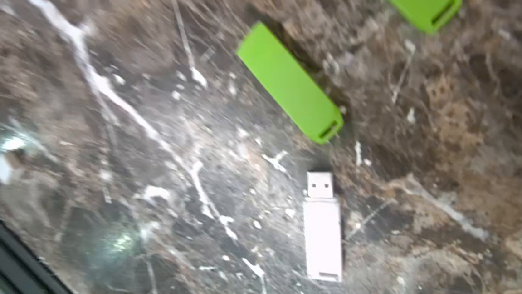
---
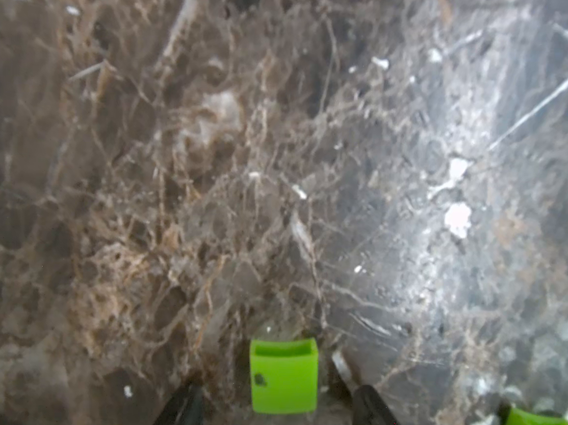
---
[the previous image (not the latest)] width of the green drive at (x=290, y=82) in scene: 0.7 in
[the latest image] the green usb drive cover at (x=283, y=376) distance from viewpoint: 3.5 in
